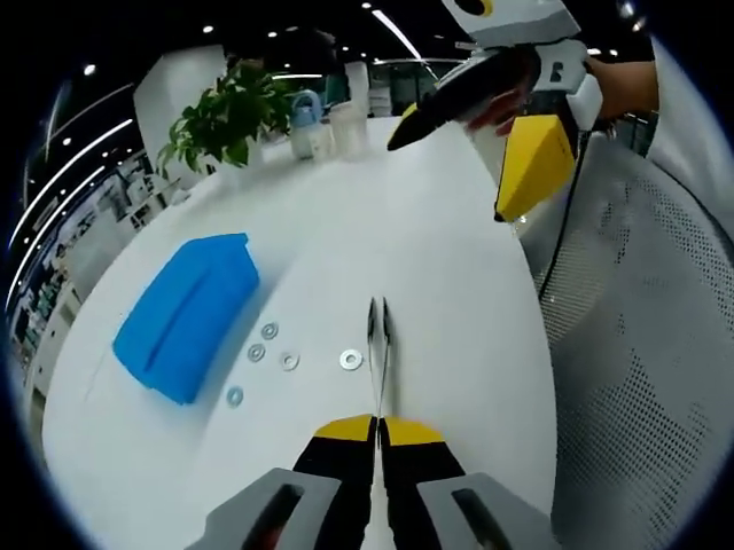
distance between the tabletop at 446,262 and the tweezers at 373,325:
9.8 cm.
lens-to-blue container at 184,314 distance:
14.4 cm.
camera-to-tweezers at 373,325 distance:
19.0 cm.
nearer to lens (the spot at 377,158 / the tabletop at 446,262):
The tabletop at 446,262.
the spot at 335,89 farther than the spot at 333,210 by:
93.4 cm.
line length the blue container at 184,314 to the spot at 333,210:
24.8 cm.
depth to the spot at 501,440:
11.9 cm.
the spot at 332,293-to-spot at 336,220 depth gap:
9.0 cm.
